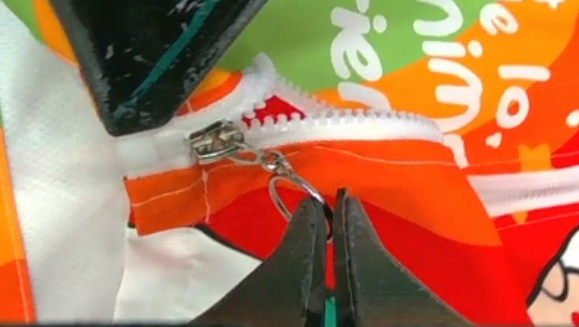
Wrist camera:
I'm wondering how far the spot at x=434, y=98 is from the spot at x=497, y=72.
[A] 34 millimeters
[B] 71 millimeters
[A] 34 millimeters
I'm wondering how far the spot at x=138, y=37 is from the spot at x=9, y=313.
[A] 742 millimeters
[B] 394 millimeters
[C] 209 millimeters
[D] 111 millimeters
[D] 111 millimeters
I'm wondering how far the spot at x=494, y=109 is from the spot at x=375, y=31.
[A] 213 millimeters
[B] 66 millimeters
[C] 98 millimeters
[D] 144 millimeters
[B] 66 millimeters
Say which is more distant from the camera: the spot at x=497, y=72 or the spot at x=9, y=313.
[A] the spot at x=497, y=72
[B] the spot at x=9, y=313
[A] the spot at x=497, y=72
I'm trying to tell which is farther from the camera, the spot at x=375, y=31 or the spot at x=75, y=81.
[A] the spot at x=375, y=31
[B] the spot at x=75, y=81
[A] the spot at x=375, y=31
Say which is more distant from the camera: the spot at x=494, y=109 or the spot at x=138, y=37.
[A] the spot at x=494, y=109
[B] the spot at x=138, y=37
[A] the spot at x=494, y=109
